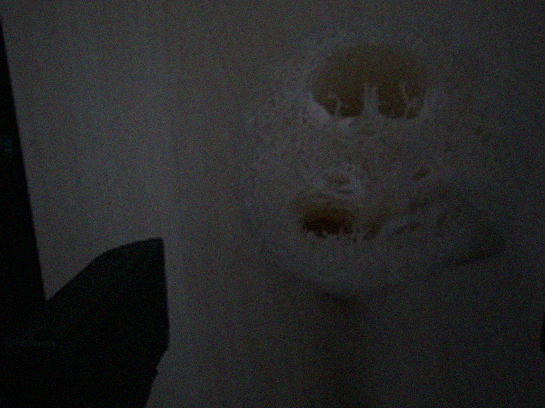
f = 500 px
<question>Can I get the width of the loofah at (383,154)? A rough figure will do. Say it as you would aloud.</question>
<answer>six centimetres</answer>
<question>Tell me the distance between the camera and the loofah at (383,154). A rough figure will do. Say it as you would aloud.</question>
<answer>ten centimetres</answer>
